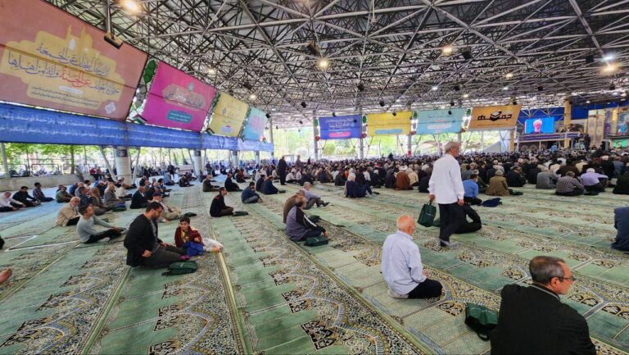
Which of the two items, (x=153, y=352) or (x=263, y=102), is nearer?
(x=153, y=352)

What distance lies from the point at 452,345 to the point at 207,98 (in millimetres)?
14107

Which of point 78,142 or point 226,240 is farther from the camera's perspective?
point 78,142

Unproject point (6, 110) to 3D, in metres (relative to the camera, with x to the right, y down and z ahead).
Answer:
(-8.10, -1.77, 7.22)

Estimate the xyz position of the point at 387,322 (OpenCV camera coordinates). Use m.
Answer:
(0.60, 1.20, 2.26)

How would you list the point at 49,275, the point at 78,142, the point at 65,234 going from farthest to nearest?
1. the point at 78,142
2. the point at 65,234
3. the point at 49,275

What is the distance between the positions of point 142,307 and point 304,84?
20360 mm

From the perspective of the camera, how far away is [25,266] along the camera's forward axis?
399cm

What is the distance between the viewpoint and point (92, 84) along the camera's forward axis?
28.1ft

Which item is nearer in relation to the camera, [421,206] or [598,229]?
[598,229]

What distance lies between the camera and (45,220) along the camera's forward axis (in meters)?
7.16

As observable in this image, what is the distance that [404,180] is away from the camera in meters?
10.4

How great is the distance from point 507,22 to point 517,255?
9.97 m

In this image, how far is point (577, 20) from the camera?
34.5 ft

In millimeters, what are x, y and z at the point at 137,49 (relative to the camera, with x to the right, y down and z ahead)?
(-5707, -4112, 8828)

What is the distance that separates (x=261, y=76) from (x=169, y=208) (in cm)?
1240

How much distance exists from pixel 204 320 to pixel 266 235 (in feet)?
8.74

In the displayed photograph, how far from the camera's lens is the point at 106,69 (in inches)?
338

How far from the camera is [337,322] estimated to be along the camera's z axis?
7.62 feet

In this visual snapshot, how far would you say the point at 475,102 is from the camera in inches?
1116

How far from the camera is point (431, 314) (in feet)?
7.74

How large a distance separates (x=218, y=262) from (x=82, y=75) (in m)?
8.14

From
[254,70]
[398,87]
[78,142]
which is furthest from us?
[398,87]
